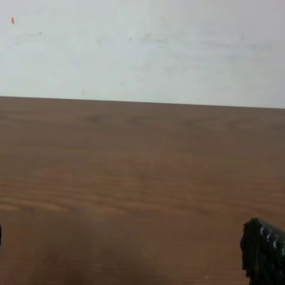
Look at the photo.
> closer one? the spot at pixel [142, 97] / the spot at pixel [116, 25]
the spot at pixel [116, 25]
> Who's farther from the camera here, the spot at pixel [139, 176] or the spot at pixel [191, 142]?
the spot at pixel [191, 142]
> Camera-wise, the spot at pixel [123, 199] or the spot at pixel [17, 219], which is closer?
the spot at pixel [17, 219]
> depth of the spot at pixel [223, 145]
481 millimeters
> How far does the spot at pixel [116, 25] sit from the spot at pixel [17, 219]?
423 millimeters
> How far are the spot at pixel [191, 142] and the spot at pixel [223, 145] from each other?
59 millimeters
